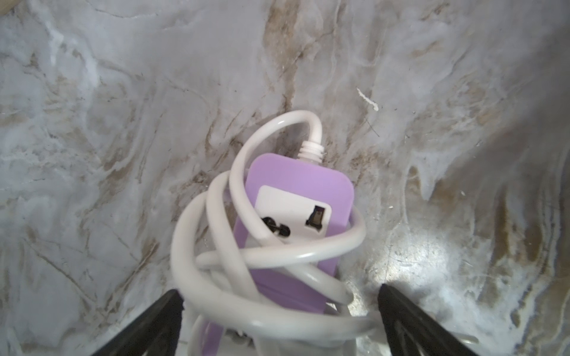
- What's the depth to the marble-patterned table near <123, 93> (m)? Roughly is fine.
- Approx. 0.15 metres
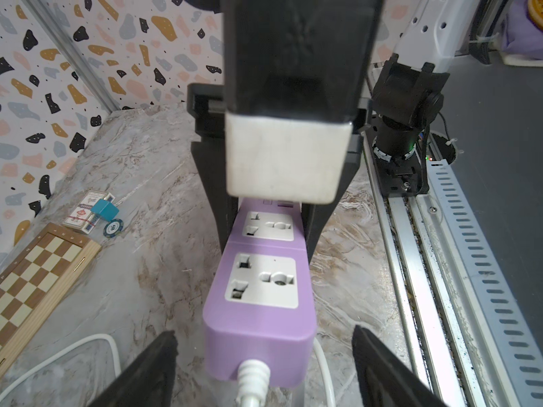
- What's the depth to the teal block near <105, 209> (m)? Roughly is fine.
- Approx. 0.44 metres
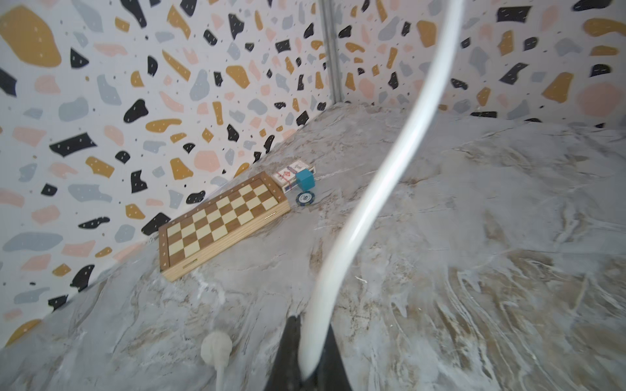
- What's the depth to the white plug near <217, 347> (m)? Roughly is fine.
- Approx. 0.28 metres
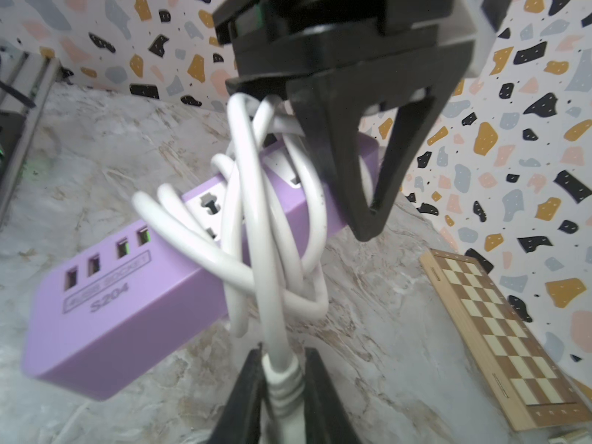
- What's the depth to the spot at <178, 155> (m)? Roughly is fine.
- Approx. 0.41 metres
